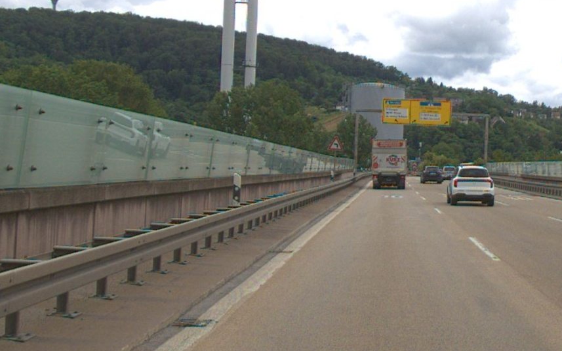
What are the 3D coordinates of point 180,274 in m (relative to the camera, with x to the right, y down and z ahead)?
(-1.32, 1.26, 14.49)

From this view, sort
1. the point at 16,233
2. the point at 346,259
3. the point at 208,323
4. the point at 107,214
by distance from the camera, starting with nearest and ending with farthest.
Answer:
the point at 208,323 → the point at 16,233 → the point at 107,214 → the point at 346,259

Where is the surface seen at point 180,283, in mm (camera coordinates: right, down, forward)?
(-1229, 1276, 13368)

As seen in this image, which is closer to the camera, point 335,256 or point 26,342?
point 26,342

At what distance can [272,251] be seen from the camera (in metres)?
19.0

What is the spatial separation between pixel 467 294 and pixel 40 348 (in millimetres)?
6067

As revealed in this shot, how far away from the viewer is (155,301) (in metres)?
11.7

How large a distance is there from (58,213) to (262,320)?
3.39 meters

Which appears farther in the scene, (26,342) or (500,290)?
(500,290)

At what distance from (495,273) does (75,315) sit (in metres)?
7.49

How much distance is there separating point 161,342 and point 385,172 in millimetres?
66826

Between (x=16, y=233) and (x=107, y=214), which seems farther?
(x=107, y=214)

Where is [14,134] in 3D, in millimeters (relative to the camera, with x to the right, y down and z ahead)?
(-2702, -396, 11291)

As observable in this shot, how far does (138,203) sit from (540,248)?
8387mm

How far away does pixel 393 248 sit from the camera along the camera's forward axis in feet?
68.0

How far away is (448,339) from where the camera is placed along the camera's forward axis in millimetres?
9566

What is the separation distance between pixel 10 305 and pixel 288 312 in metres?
4.33

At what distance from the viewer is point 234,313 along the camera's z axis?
11422mm

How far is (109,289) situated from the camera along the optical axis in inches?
453

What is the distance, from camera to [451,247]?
21.2 metres

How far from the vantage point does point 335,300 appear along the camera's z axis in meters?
12.5

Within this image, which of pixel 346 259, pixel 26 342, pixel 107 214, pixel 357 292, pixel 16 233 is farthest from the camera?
pixel 346 259

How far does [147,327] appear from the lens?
391 inches
